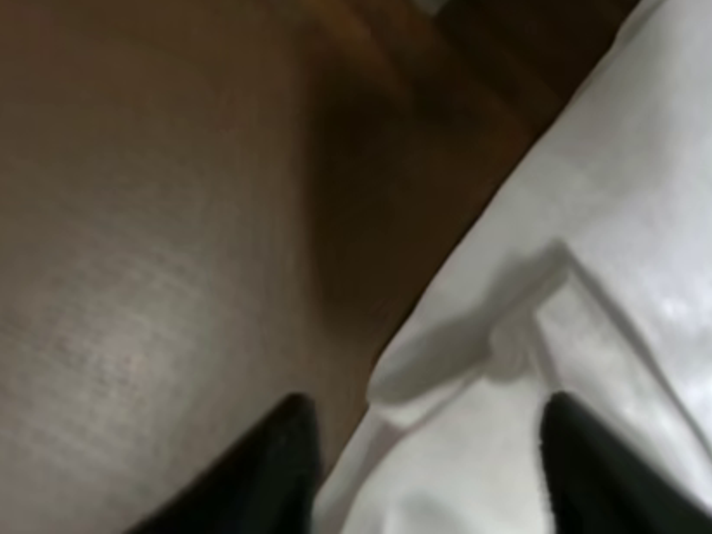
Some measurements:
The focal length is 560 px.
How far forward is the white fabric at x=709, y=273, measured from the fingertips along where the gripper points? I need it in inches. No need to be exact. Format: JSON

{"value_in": 4}

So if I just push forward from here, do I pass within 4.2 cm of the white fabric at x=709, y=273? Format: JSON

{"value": false}

